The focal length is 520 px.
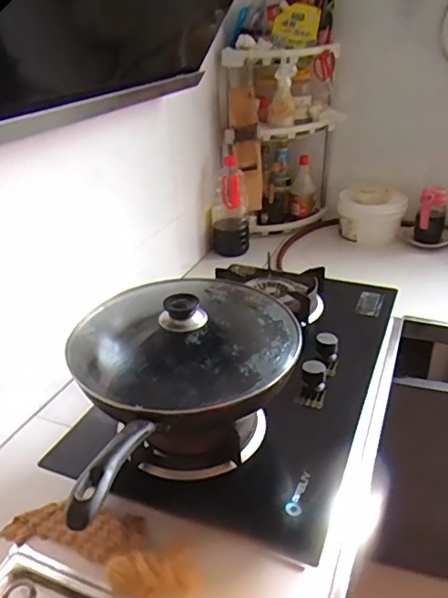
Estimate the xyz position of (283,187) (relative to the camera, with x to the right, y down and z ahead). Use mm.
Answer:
(184, -343, 1602)

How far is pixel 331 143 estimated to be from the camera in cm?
160.2

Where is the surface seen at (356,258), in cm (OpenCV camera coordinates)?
(39.3, -11.9, 153.9)

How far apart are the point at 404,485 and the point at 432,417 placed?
8.34 inches

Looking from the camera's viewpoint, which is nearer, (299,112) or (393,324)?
(393,324)

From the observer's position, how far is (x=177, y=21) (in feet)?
4.77

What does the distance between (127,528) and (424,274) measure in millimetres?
1116

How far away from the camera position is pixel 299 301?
100.8 cm

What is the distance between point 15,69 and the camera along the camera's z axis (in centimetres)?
120.9

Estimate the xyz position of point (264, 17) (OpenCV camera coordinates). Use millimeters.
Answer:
(109, -755, 1394)

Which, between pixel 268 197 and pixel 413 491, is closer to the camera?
pixel 413 491

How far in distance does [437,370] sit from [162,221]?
0.78 meters

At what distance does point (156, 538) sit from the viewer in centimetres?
73.8

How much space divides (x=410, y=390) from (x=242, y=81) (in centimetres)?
88.2

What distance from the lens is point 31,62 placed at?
1.21 meters

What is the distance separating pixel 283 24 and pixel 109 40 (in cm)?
55.1

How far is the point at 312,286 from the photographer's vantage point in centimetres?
109.3

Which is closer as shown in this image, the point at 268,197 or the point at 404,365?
the point at 404,365

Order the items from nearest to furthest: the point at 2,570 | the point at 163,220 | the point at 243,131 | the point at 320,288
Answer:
the point at 2,570 < the point at 320,288 < the point at 163,220 < the point at 243,131

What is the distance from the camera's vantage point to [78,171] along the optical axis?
1.01 metres

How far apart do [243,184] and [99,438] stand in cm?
86.6

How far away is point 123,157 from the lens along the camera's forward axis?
1.11 metres

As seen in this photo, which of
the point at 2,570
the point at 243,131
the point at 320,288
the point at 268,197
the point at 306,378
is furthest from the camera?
the point at 268,197
